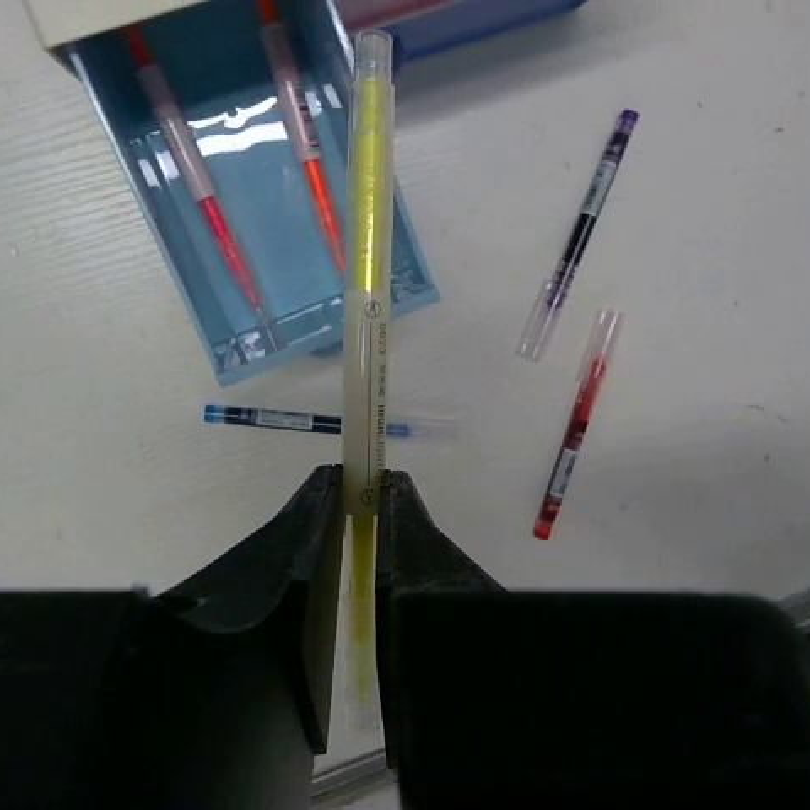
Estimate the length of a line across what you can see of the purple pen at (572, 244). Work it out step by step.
Real size ≈ 14.1 cm
Endpoints: (527, 358), (626, 111)
Size in pixels = √((626 - 527)² + (358 - 111)²) = 266 px
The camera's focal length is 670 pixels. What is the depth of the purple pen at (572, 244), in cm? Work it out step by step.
Depth = focal length · real size / size in pixels = 670 · 14.1 / 266 = 35.5 cm
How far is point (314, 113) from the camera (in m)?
0.25
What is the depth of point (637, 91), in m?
0.35
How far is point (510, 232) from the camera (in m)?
0.36
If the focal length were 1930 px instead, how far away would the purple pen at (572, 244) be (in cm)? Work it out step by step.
Depth = focal length · real size / size in pixels = 1930 · 14.1 / 266 = 102.3 cm
